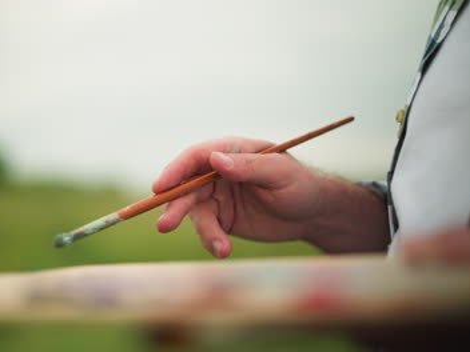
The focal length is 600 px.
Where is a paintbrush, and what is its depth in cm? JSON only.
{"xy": [175, 191], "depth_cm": 52.6}
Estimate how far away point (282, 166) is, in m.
0.541
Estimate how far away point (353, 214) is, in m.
0.591
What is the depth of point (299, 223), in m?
0.590
